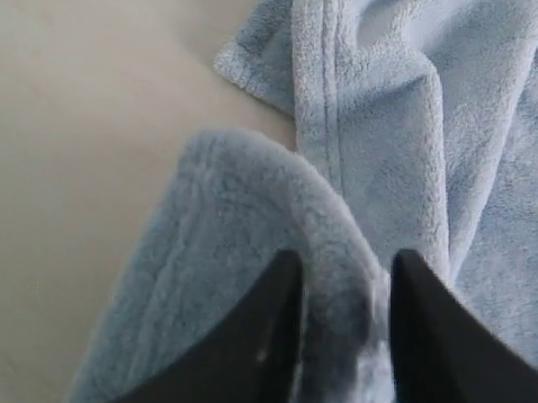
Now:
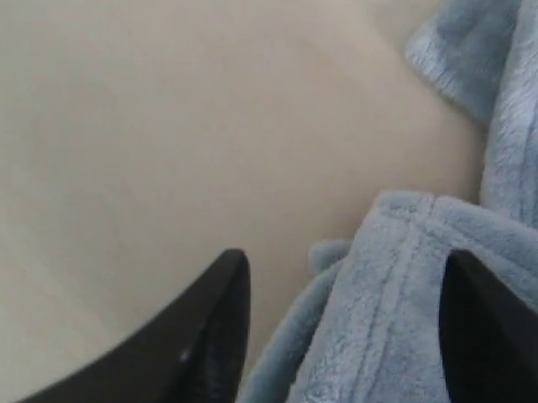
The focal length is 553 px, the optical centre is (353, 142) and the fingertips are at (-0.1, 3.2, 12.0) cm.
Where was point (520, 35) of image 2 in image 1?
[295, 29]
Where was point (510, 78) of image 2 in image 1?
[297, 65]
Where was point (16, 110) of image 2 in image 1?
out of view
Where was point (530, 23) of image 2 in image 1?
[300, 17]
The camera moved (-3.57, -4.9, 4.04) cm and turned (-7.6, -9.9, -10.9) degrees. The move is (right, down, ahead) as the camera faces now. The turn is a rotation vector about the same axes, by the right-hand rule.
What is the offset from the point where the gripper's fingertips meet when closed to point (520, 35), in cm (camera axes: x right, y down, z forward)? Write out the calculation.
Match in image 1: (295, 29)
Lens distortion: small
Without the rotation = (295, 29) rotated by (7.6, 9.9, 10.9) degrees = (420, -50)
Shift in x = 420 − 520 = -100 px
Pixels from centre = 420 − 353 = 67 px
Depth = (focal length × move right − pixels from centre × move ahead) / shift = (553 × (-3.57) − 67 × 4.04) / (-100) = (-1974.21 − 270.68) / (-100) = -2244.89 / (-100) = 22.4 cm
Right of the camera = (x − centre x) × depth / focal length = (520 − 353) × 22.4 / 553 = 6.8 cm
Down from the camera = (y − centre y) × depth / focal length = (35 − 142) × 22.4 / 553 = -4.3 cm
From the fingertips = (right, down, depth) − fingertips = (6.8, -4.3, 22.4) − (-0.1, 3.2, 12.0) = (6.9, -7.5, 10.4) cm
Between the fingers? no
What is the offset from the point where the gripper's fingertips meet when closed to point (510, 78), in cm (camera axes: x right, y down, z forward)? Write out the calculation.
Match in image 1: (297, 65)
Lens distortion: small
Without the rotation = (297, 65) rotated by (7.6, 9.9, 10.9) degrees = (415, -12)
Shift in x = 415 − 510 = -95 px
Pixels from centre = 415 − 353 = 62 px
Depth = (focal length × move right − pixels from centre × move ahead) / shift = (553 × (-3.57) − 62 × 4.04) / (-95) = (-1974.21 − 250.48) / (-95) = -2224.69 / (-95) = 23.4 cm
Right of the camera = (x − centre x) × depth / focal length = (510 − 353) × 23.4 / 553 = 6.6 cm
Down from the camera = (y − centre y) × depth / focal length = (78 − 142) × 23.4 / 553 = -2.7 cm
From the fingertips = (right, down, depth) − fingertips = (6.6, -2.7, 23.4) − (-0.1, 3.2, 12.0) = (6.7, -5.9, 11.4) cm
Between the fingers? no
